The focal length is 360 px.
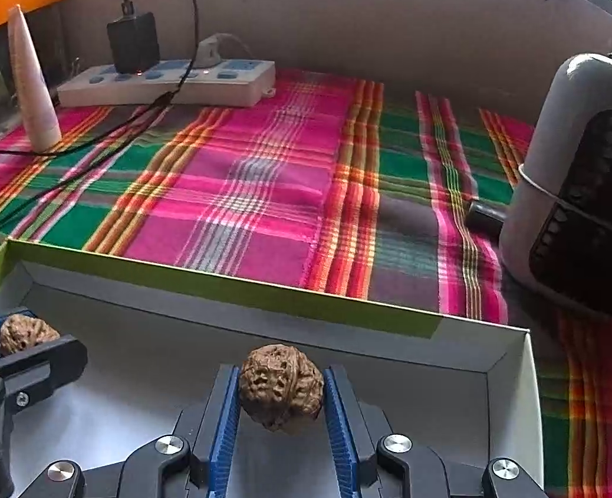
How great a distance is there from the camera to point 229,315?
13.9 centimetres

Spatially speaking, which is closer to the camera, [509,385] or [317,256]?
[509,385]

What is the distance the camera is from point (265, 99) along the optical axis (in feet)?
1.070

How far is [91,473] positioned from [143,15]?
398 millimetres

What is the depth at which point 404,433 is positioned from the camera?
121 mm

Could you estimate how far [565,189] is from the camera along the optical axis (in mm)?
130

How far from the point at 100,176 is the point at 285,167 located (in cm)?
13.5

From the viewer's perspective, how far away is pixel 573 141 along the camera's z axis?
119 millimetres

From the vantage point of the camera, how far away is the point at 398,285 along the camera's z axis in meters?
0.175

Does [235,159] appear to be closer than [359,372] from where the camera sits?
No

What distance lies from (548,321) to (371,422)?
13.8cm

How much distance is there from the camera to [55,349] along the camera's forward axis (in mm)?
102

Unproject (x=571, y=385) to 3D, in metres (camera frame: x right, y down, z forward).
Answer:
(0.135, 0.063, 0.137)

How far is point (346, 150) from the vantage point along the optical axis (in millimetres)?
264

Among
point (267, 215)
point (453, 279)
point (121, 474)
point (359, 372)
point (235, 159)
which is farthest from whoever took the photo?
point (235, 159)

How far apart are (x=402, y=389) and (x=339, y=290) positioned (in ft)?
0.185

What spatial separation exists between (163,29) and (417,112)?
1.167 ft

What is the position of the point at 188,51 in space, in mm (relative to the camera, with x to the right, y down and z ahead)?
(-155, -277, 431)

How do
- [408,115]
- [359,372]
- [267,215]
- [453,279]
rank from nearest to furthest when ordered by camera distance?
[359,372], [453,279], [267,215], [408,115]

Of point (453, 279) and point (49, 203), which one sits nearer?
point (453, 279)

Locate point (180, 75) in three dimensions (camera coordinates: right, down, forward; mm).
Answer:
(-119, -175, 315)

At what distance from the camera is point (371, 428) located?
0.083m

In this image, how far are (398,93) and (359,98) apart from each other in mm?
56
